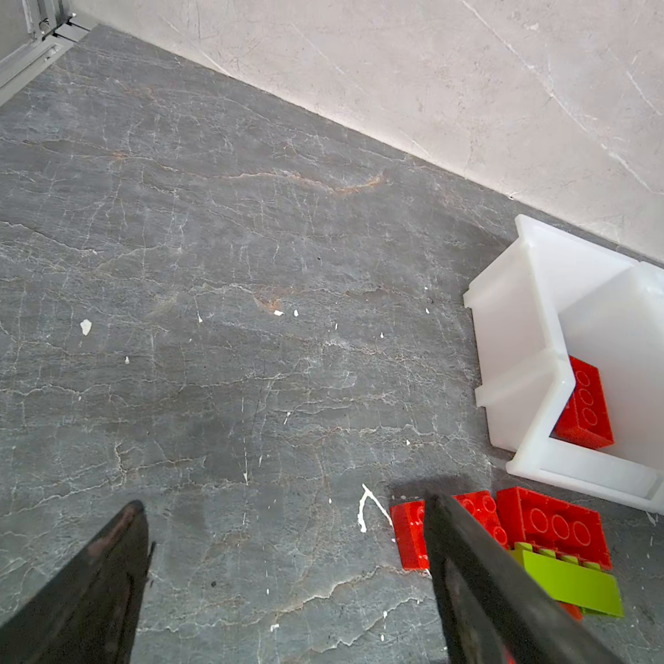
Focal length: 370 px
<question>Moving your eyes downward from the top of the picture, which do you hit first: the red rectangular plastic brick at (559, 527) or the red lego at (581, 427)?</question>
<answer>the red lego</answer>
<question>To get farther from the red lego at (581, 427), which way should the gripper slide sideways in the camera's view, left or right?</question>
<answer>left</answer>
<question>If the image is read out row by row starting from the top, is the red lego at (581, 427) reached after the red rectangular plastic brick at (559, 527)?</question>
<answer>no</answer>
